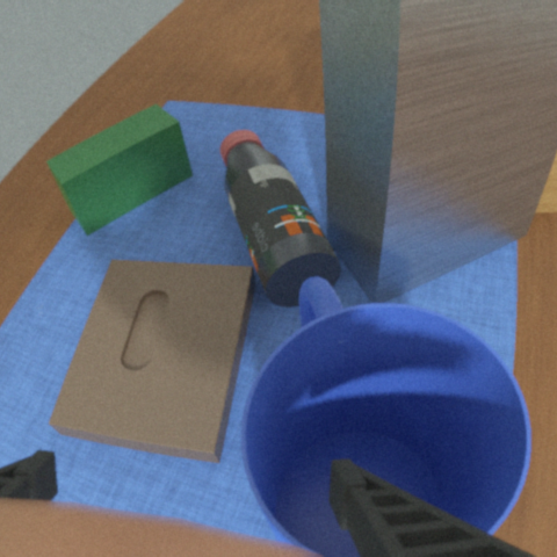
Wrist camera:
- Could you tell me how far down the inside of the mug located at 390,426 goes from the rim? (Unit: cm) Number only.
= 11
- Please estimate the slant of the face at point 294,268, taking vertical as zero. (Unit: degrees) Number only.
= 0
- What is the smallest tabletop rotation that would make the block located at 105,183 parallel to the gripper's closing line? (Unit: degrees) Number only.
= 35
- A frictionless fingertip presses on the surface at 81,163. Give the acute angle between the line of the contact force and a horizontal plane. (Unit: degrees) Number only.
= 90
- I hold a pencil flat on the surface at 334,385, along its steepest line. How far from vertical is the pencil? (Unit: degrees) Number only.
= 1
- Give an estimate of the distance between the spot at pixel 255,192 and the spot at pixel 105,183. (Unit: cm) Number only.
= 11
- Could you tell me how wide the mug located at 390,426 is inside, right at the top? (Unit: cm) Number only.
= 8
